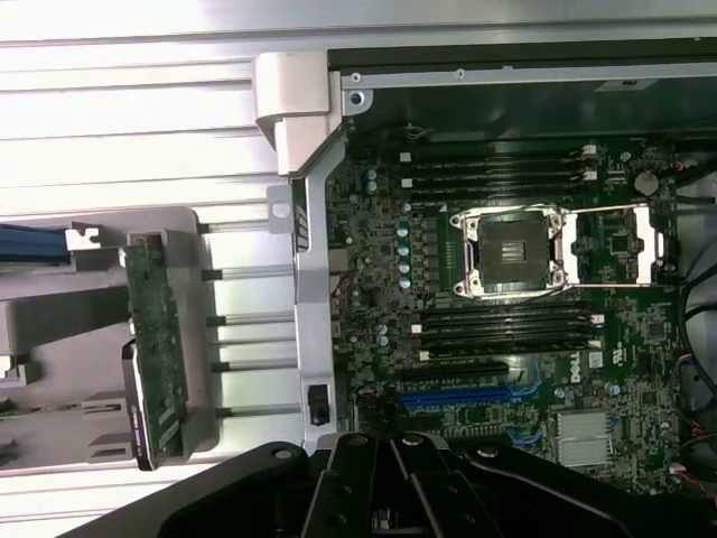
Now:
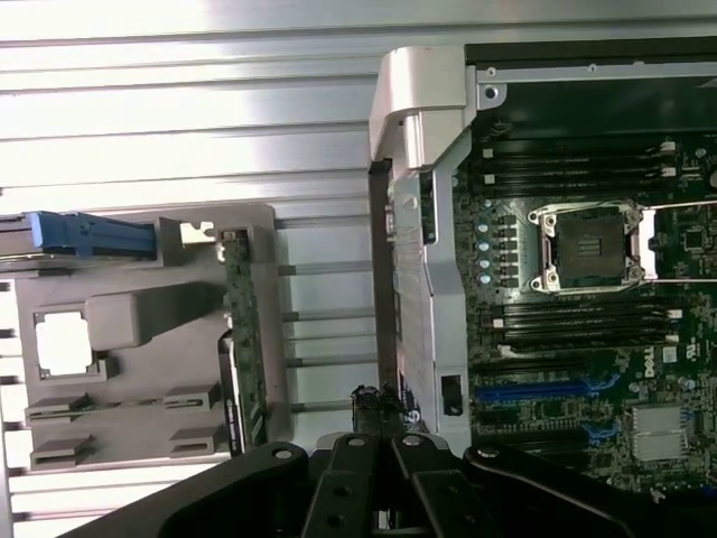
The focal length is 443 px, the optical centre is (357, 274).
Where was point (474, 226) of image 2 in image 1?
[395, 231]
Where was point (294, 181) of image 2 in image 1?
[222, 185]
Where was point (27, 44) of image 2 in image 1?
out of view
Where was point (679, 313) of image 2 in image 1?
[601, 318]
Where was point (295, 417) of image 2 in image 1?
[220, 422]
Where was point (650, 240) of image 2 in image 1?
[573, 244]
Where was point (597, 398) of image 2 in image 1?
[522, 403]
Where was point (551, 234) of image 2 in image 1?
[474, 239]
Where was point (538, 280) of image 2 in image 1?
[461, 285]
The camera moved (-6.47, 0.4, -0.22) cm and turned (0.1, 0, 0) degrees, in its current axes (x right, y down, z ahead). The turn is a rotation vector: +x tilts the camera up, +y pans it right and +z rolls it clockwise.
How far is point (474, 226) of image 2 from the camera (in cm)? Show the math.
In image 1: (395, 231)
Lens distortion: small
Without the rotation = (395, 231) rotated by (-0.1, 0, 0) degrees = (395, 232)
Parallax in x = 395 − 474 = -79 px
Pixels from centre = 395 − 357 = 38 px
Depth = (focal length × move right − pixels from centre × move ahead) ÷ parallax = (443 × (-6.47) − 38 × (-0.22)) ÷ (-79) = (-2866.21 − (-8.36)) ÷ (-79) = -2857.85 ÷ (-79) = 36.2 cm
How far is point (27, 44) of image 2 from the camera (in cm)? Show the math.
In image 1: out of view, so can't triangulate
Depth by eye ≈ 36.6 cm
